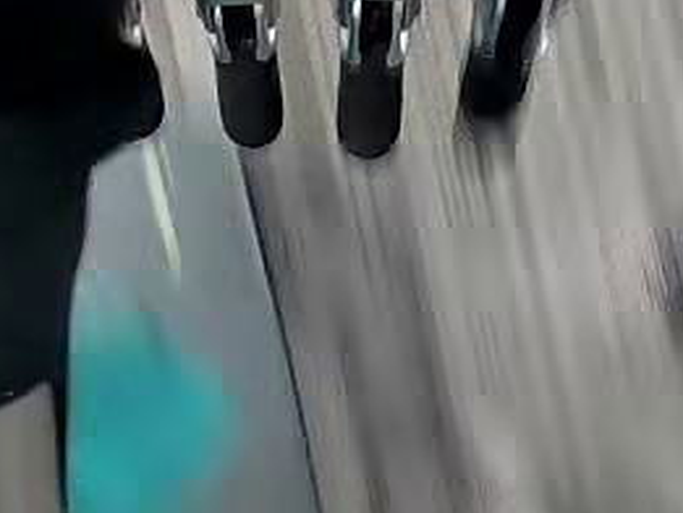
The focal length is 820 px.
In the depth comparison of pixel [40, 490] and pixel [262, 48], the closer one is pixel [40, 490].
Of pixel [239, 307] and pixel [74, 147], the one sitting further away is pixel [239, 307].
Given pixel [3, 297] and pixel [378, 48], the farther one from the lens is pixel [378, 48].
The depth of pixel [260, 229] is fifty-eight centimetres.
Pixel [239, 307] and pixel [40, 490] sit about fifty-two centimetres from each other.
